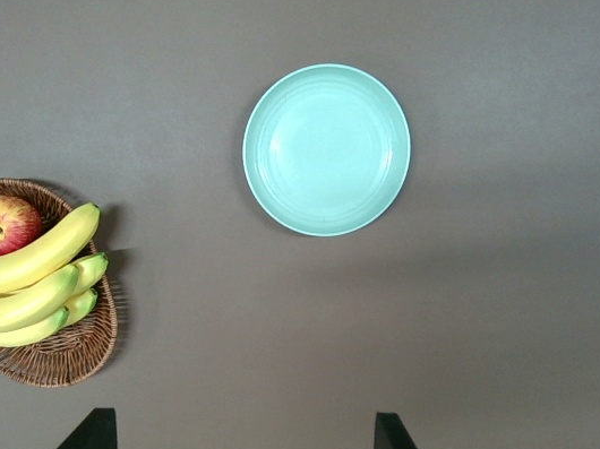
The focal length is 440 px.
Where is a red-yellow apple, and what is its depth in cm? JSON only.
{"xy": [2, 224], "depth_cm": 49.5}
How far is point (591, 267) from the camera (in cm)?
57.6
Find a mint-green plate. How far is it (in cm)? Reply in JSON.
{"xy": [327, 145], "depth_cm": 53.6}
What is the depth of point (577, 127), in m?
0.534
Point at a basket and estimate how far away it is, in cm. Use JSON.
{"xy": [75, 352], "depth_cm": 59.4}
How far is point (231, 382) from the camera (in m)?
0.617
